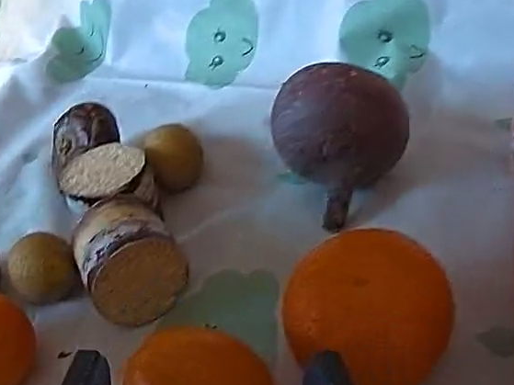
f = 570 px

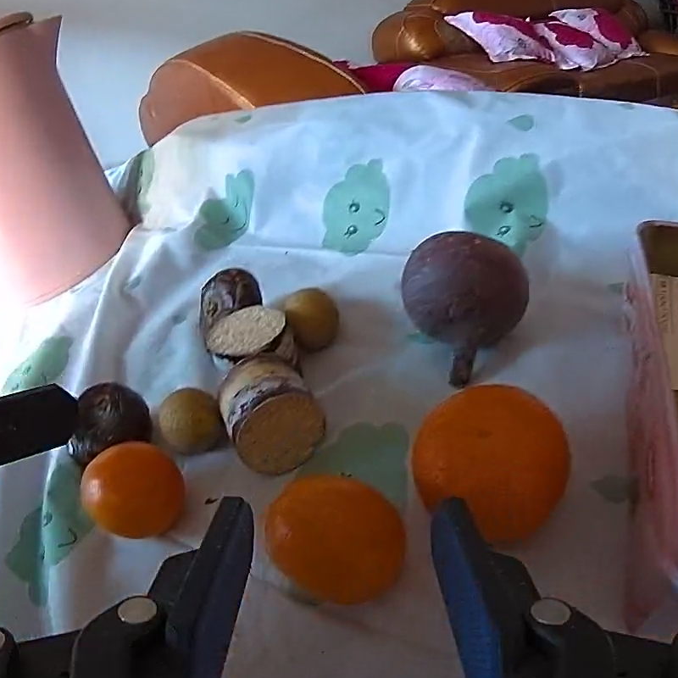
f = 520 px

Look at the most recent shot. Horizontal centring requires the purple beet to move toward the left.
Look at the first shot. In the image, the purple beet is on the right.
